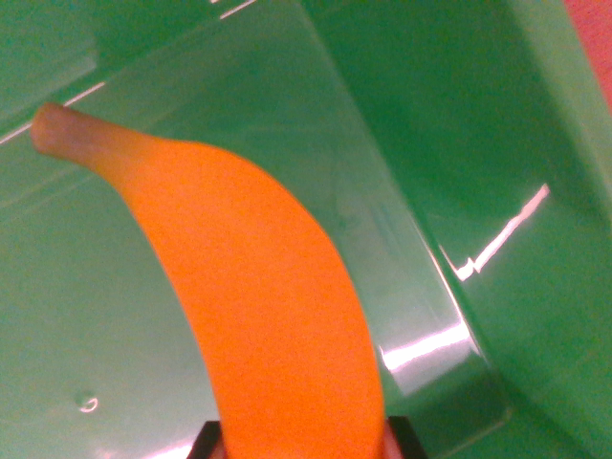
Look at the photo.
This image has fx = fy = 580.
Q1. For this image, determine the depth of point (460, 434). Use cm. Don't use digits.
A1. twenty-nine centimetres

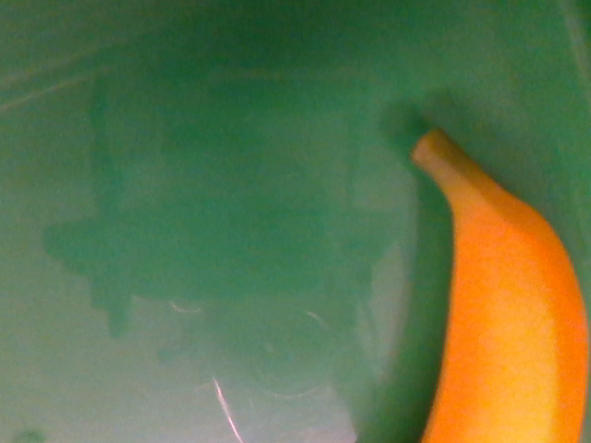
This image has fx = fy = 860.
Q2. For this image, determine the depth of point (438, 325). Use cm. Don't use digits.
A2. twenty-four centimetres

